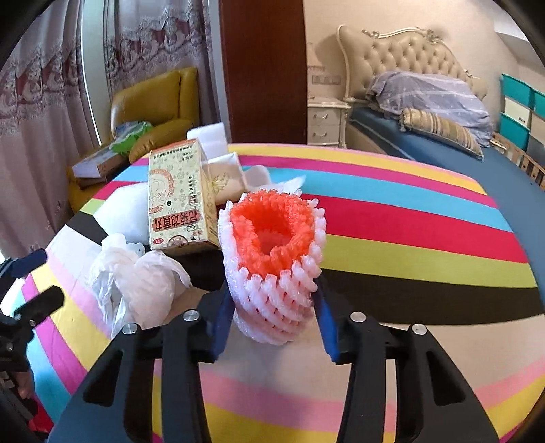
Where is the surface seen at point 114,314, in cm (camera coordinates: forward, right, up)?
(10.0, -10.6, -6.0)

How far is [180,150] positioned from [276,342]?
0.17 metres

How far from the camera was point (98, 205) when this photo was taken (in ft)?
0.95

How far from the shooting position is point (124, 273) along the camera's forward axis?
104mm

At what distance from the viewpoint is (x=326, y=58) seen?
1.29 meters

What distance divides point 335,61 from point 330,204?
1.78 meters

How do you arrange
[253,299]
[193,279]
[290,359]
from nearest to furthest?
[253,299] < [290,359] < [193,279]

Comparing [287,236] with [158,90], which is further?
[158,90]

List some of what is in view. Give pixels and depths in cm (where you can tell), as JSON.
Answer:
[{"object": "pink foam fruit net", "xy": [272, 273]}, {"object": "striped tablecloth", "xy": [408, 218], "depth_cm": 20.8}, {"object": "yellow carton", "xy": [177, 204], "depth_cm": 15.2}]

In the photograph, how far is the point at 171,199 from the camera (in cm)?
15.3

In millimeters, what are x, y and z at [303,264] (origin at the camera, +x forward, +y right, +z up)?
(92, 13, -18)

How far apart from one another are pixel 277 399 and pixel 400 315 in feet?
0.35

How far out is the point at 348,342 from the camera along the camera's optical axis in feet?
0.22

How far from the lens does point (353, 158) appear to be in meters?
0.33

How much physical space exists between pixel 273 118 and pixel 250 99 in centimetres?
9.9

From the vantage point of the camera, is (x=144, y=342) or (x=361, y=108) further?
(x=361, y=108)

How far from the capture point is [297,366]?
11.1 cm

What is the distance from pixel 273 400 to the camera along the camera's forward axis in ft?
0.31
